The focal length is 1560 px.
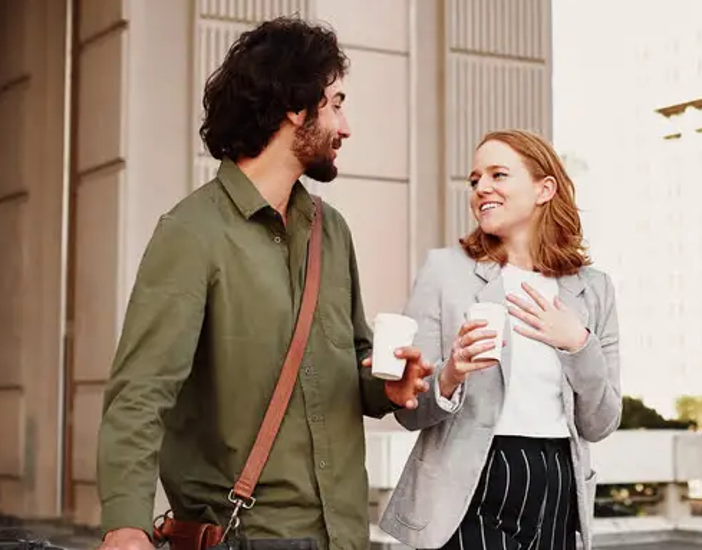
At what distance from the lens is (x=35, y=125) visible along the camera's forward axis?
647 inches

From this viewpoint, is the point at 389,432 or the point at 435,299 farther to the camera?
the point at 389,432

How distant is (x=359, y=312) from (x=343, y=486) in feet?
1.43

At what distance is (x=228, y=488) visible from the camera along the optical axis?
9.40 feet

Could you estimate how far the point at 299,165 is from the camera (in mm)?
3058

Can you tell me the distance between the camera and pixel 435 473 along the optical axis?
3.34 m

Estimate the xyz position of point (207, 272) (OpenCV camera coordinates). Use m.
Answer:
(-0.26, -0.01, 2.89)

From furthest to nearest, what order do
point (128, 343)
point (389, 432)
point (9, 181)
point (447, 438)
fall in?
point (9, 181), point (389, 432), point (447, 438), point (128, 343)

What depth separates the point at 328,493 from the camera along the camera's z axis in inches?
114

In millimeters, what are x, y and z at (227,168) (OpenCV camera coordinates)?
(-239, -206, 3041)

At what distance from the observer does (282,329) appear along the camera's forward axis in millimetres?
2944

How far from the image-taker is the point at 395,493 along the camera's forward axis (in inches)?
135

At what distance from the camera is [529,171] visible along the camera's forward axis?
11.8 feet

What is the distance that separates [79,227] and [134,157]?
4.65 ft

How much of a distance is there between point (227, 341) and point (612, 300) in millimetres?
1163

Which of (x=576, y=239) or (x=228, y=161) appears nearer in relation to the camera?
(x=228, y=161)

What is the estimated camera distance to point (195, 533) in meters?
2.79

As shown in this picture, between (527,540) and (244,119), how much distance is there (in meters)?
1.13

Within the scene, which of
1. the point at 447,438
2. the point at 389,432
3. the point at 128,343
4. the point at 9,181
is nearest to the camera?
the point at 128,343

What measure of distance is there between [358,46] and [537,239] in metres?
11.6

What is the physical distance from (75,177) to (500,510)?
42.1 ft

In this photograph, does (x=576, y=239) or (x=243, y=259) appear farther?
(x=576, y=239)

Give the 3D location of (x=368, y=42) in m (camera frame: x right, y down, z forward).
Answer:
(0.17, -2.25, 15.10)
